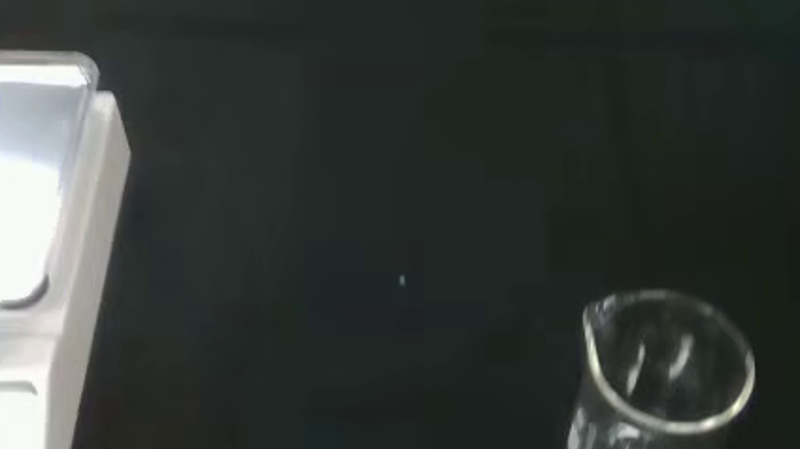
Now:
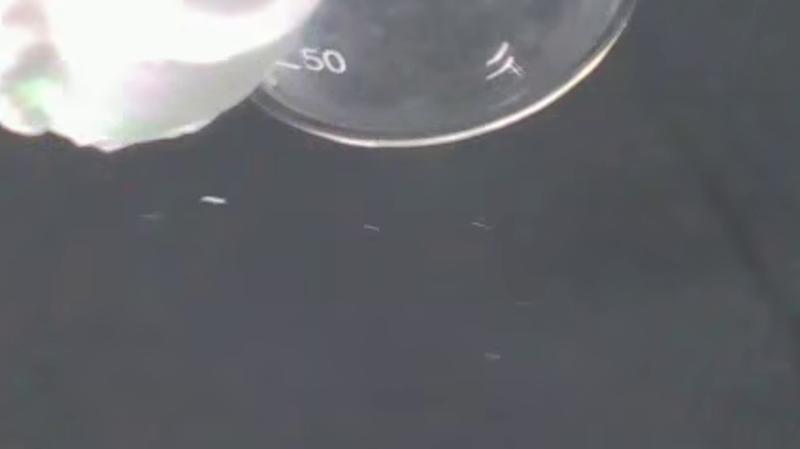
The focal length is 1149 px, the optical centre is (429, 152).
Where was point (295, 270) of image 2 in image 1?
[434, 328]
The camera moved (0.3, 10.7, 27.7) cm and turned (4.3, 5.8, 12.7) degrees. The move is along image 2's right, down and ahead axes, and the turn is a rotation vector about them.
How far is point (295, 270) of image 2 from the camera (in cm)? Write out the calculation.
In image 1: (434, 328)
Lens distortion: small
With the camera's turn undone = (434, 328) rotated by (-4.3, -5.8, -12.7) degrees = (366, 425)
Disparity in y = 425 - 270 = 155 px
Pixels from centre = 425 - 152 = 273 px
Depth = (focal length · move down - pixels from centre · move ahead) / disparity = (1149 · 10.7 - 273 · 27.7) / 155 = (12294.3 - 7562.1) / 155 = 4732.2 / 155 = 30.5 cm
